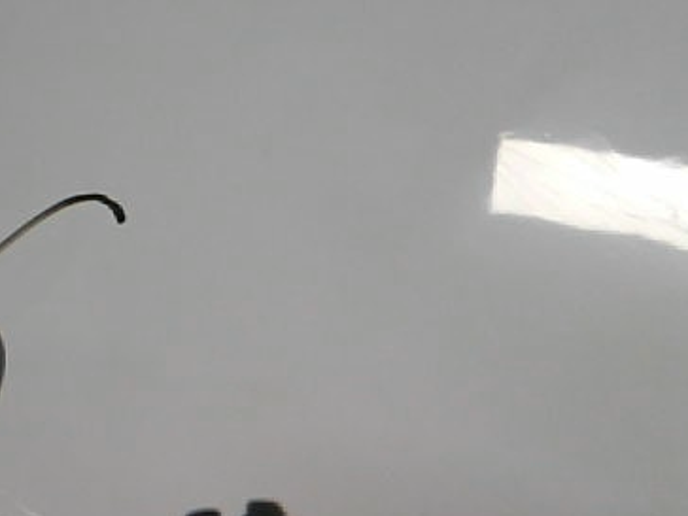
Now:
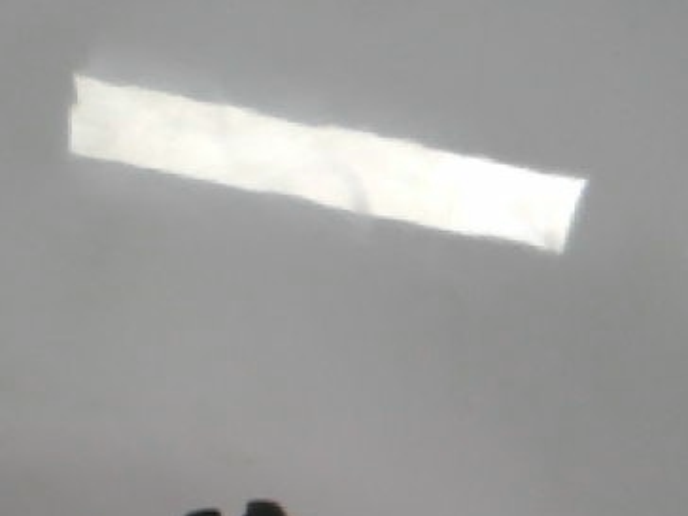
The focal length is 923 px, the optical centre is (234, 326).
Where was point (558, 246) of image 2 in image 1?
out of view
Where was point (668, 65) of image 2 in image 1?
out of view
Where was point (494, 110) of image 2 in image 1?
out of view
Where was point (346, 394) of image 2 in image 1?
out of view
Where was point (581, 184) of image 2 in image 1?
out of view
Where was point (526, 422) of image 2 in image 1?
out of view
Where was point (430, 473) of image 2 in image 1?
out of view
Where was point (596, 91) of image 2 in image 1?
out of view
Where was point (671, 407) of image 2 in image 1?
out of view
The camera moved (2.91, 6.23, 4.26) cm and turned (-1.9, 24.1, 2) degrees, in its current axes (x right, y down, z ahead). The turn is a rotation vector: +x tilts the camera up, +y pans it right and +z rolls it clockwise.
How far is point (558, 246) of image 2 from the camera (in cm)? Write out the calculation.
Match in image 1: out of view, so can't triangulate
Depth ≈ 21.0 cm
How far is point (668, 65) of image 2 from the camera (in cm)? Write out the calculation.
Match in image 1: out of view, so can't triangulate
Depth ≈ 22.4 cm
